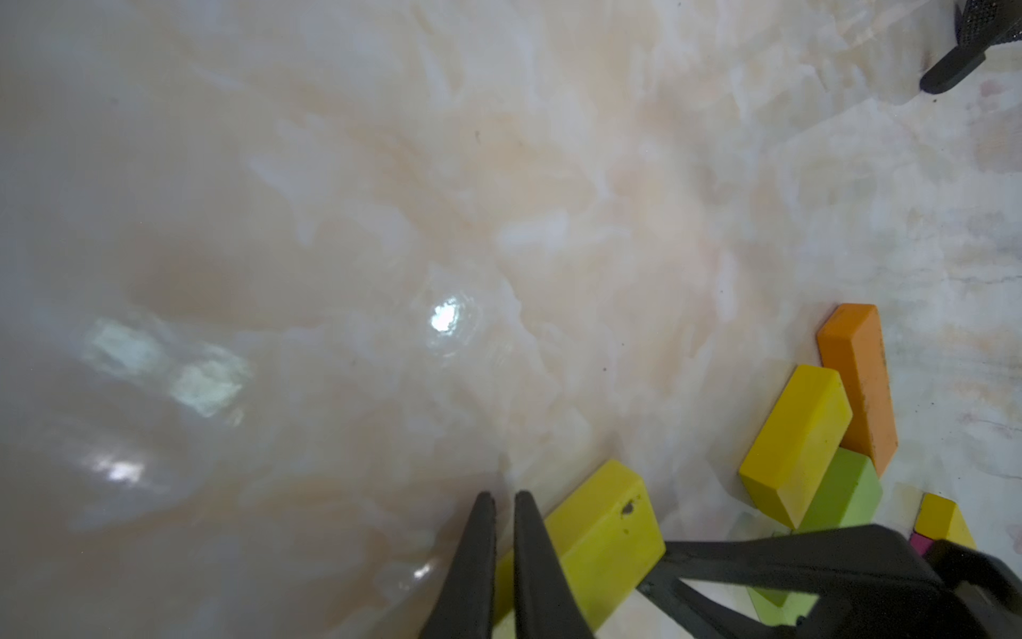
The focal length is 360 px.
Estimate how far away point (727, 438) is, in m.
0.144
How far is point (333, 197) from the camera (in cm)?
7.6
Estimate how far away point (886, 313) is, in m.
0.209
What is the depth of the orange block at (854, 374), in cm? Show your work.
Actual size ≈ 7.3 cm
Edges: (844, 304), (866, 455)
Size in pixels = √((866 − 844)² + (455 − 304)²) = 153 px
Depth = focal length × actual size / size in pixels = 360 × 7.3 / 153 = 17.2 cm
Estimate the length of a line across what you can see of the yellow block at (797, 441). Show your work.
Actual size ≈ 3.3 cm
Edges: (763, 424), (831, 458)
Size in pixels = √((831 − 763)² + (458 − 424)²) = 76 px
